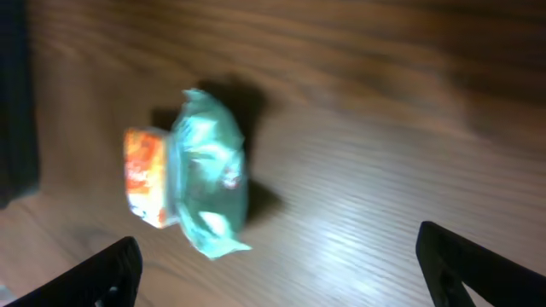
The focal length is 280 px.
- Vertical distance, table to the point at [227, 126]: 3.3 cm
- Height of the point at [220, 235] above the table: 3.6 cm
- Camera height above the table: 16.9 cm
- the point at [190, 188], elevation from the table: 4.1 cm
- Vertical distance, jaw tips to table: 9.3 cm
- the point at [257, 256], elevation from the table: 0.0 cm
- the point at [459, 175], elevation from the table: 0.0 cm
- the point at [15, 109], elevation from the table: 2.1 cm
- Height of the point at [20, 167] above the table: 2.1 cm
